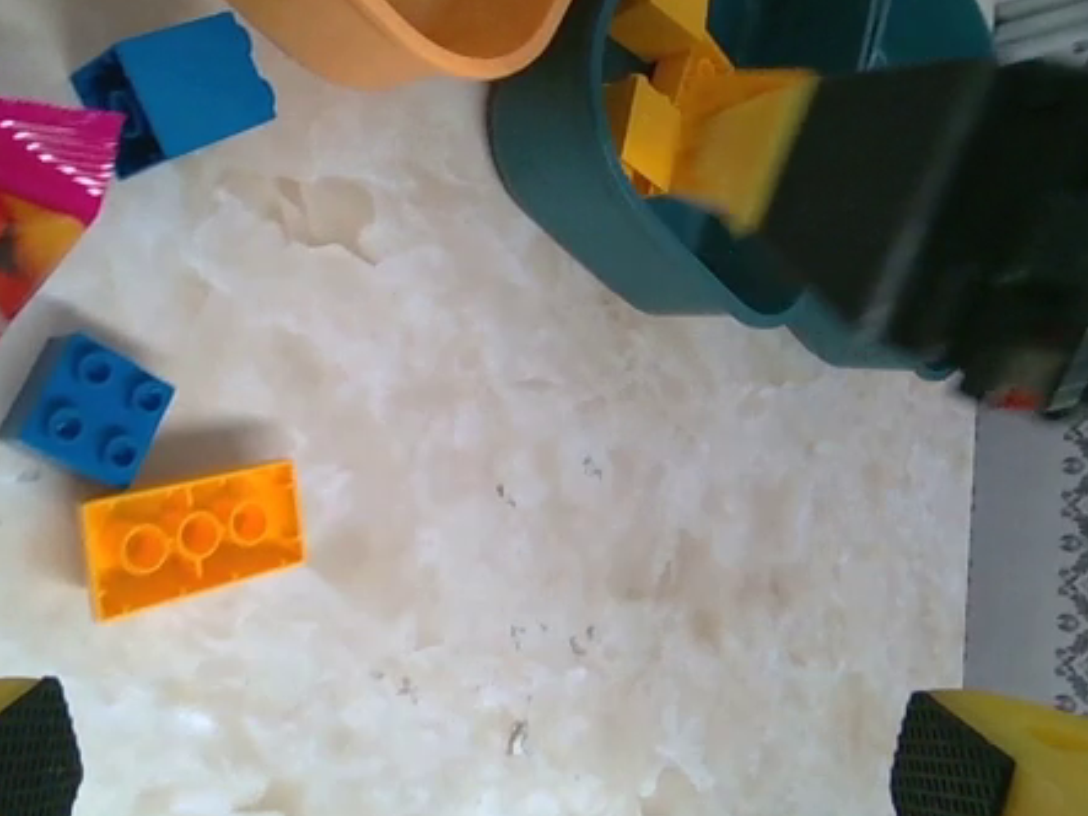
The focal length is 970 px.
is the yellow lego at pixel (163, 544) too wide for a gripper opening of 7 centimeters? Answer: No.
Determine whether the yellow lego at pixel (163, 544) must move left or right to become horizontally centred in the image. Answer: right
